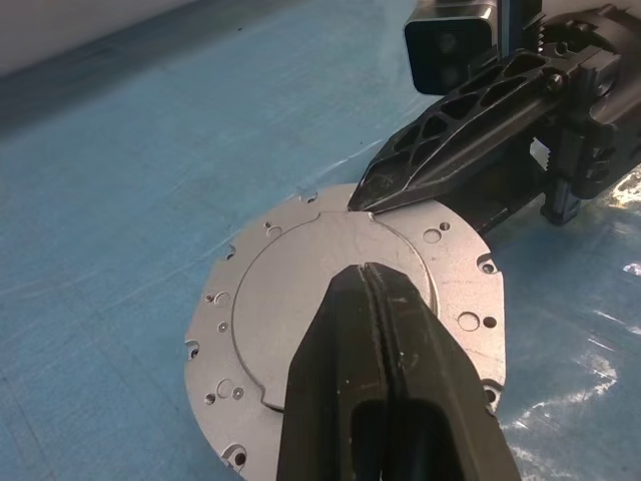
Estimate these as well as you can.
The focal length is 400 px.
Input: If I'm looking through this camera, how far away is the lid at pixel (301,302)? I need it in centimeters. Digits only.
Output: 11.6
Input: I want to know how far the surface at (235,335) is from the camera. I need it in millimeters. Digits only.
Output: 117
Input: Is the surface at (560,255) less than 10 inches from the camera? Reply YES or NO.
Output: YES
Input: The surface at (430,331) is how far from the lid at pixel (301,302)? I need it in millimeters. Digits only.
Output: 52
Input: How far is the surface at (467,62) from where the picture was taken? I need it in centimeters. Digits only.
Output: 17.4
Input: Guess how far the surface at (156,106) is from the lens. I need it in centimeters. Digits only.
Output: 31.4
